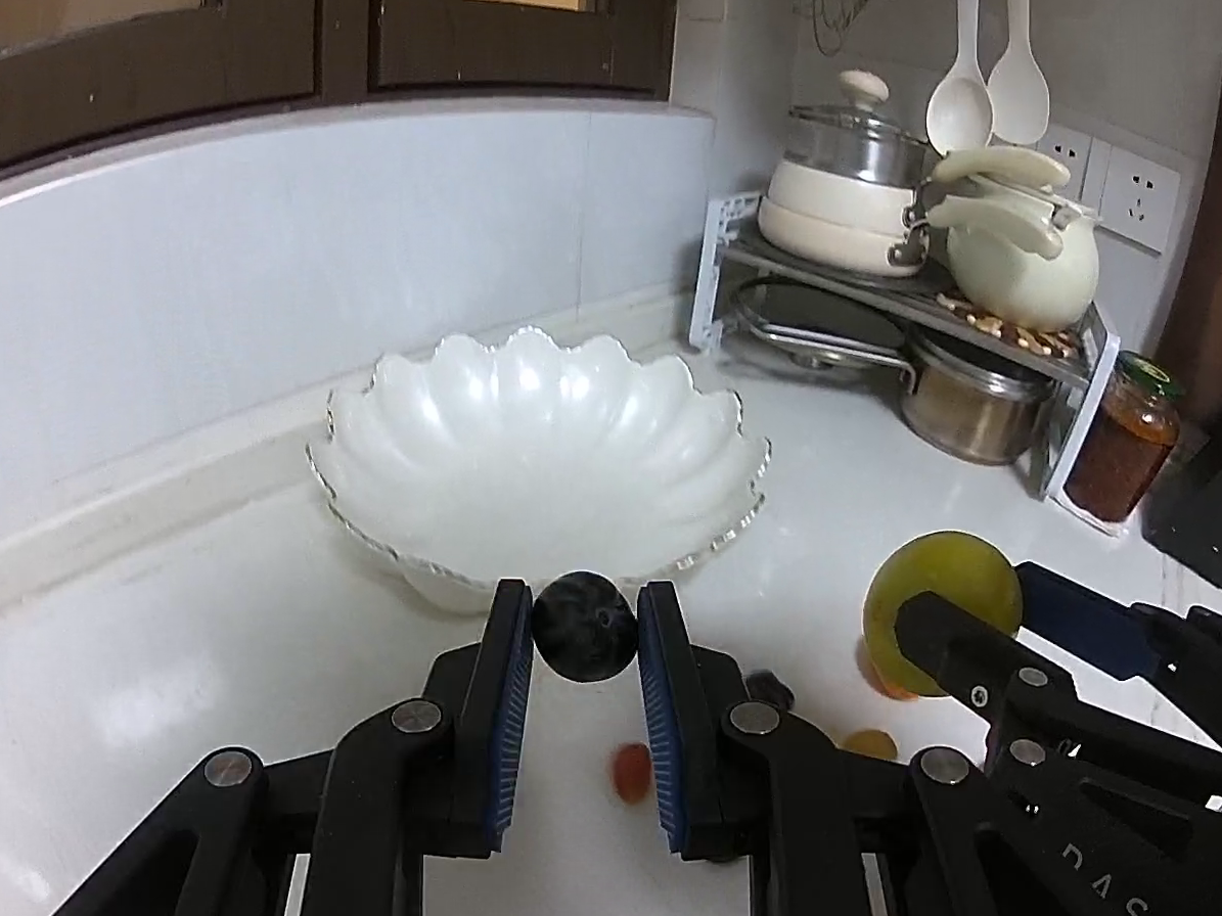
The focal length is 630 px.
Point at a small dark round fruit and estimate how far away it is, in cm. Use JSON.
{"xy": [582, 623], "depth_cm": 11.2}
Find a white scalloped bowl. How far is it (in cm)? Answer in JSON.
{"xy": [537, 461], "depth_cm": 46.3}
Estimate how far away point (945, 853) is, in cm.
4.6
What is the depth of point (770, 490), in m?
0.462
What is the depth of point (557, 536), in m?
0.394
